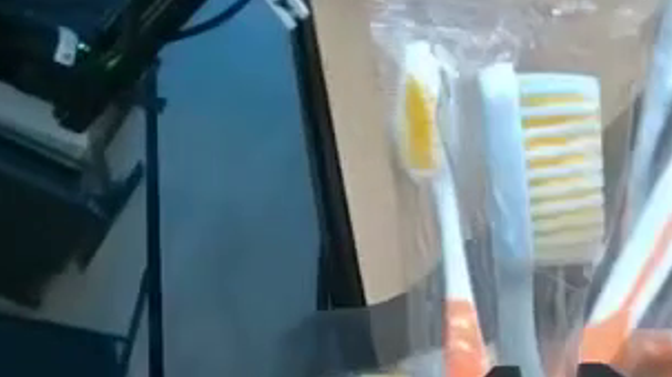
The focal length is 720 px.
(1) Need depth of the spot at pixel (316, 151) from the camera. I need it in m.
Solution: 0.425 m
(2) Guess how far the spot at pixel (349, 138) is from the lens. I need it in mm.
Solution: 406 mm
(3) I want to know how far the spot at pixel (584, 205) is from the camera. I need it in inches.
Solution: 6.5 in
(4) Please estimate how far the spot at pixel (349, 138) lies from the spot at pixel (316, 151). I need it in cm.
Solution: 2.7 cm
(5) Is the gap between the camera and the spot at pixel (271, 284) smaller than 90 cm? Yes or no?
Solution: No
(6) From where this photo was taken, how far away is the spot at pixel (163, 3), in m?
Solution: 0.628 m
